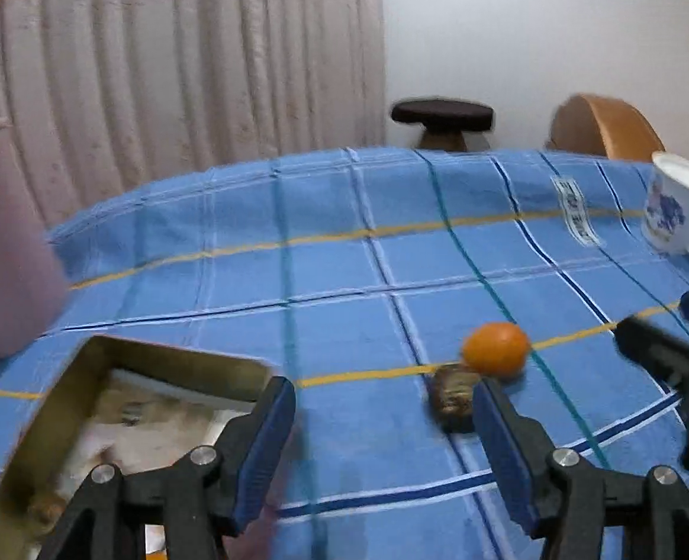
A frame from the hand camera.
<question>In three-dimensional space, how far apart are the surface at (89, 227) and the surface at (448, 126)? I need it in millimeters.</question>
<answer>Somewhere around 1914 mm.</answer>
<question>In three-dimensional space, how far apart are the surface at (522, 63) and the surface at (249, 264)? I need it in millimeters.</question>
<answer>Somewhere around 2411 mm.</answer>
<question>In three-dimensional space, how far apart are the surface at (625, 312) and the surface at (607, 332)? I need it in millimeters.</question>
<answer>Somewhere around 36 mm.</answer>
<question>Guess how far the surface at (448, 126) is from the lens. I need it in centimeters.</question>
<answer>Maybe 185.3 cm.</answer>
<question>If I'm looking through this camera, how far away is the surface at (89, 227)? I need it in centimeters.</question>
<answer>I'd estimate 35.0 cm.</answer>
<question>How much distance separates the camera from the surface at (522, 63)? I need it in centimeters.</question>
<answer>It's roughly 185.4 cm from the lens.</answer>
